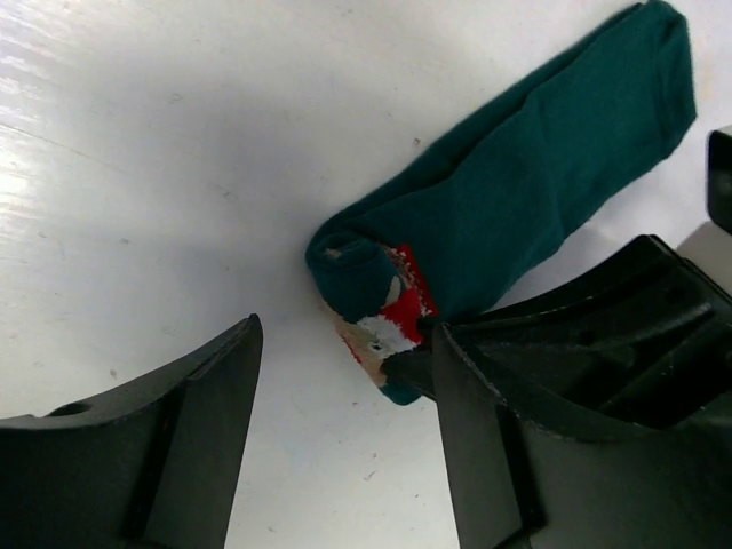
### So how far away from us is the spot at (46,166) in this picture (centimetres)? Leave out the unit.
12.8

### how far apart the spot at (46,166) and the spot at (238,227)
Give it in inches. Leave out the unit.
2.3

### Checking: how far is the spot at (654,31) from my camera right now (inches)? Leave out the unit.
7.9

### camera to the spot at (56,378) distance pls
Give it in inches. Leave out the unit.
6.0

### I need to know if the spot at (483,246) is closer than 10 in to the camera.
Yes

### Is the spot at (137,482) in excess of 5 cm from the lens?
Yes

